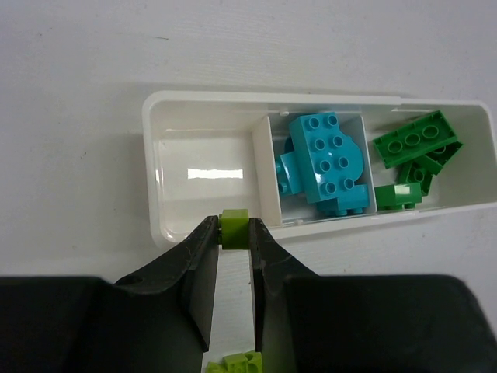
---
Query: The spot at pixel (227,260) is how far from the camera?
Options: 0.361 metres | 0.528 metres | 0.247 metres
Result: 0.247 metres
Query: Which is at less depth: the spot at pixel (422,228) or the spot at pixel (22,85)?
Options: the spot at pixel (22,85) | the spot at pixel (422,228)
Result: the spot at pixel (22,85)
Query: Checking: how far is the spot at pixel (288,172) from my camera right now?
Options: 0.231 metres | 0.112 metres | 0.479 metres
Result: 0.231 metres
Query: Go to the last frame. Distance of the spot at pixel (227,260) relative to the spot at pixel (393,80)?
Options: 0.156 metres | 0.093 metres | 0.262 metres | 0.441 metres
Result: 0.262 metres
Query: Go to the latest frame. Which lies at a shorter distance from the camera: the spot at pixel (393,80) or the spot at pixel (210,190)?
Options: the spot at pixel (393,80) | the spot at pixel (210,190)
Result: the spot at pixel (210,190)
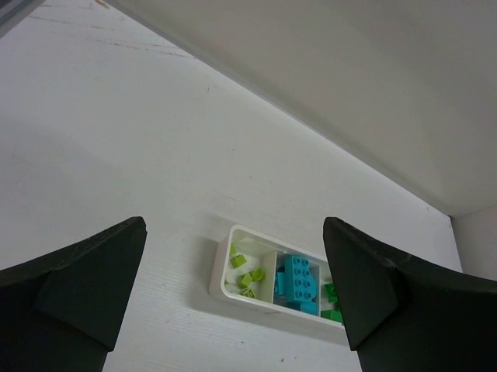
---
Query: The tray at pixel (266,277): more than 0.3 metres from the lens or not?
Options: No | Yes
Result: Yes
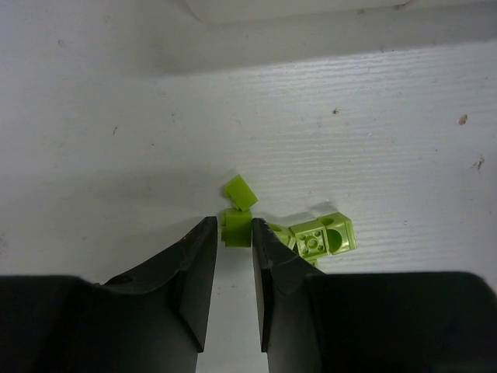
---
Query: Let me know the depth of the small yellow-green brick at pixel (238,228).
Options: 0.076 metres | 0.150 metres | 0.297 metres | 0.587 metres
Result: 0.150 metres
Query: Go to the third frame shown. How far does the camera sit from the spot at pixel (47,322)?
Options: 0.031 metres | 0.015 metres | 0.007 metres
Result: 0.031 metres
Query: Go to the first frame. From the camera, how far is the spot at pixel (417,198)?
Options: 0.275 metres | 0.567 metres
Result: 0.275 metres
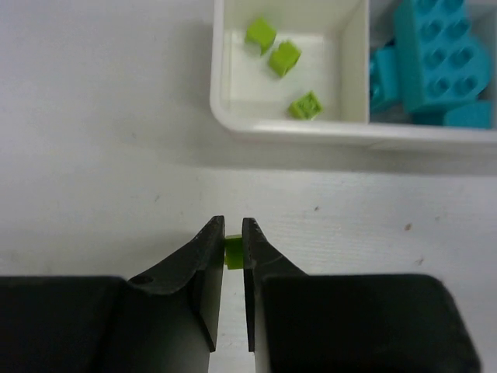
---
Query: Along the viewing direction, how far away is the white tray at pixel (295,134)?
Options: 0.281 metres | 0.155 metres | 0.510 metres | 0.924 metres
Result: 0.155 metres
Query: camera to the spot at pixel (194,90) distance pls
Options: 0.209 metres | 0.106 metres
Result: 0.209 metres
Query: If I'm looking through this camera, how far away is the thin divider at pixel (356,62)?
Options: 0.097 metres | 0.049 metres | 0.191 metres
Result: 0.191 metres
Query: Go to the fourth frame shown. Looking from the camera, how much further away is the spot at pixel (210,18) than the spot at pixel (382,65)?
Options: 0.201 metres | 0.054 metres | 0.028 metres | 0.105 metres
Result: 0.028 metres
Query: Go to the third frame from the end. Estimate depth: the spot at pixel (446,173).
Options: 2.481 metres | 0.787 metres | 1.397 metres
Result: 0.787 metres
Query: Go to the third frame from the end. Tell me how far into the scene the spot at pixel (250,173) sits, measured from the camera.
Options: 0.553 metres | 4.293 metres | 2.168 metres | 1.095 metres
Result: 0.553 metres
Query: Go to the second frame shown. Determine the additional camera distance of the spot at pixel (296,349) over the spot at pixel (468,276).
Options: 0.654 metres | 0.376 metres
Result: 0.376 metres
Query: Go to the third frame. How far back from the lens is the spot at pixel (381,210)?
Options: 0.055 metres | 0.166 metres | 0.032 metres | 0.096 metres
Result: 0.166 metres
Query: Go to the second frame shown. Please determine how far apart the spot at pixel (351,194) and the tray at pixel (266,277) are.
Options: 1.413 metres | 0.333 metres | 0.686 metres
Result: 0.333 metres
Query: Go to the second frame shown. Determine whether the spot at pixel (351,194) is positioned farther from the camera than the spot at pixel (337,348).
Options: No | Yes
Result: Yes
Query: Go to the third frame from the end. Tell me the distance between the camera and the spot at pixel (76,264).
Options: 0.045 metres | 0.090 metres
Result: 0.090 metres
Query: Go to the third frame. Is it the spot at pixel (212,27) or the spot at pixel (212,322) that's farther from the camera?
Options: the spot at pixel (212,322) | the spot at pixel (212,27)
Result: the spot at pixel (212,322)
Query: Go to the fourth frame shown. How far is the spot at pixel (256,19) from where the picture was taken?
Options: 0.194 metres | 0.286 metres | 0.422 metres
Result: 0.194 metres
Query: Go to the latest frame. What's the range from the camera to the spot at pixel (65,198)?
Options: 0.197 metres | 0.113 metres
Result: 0.197 metres
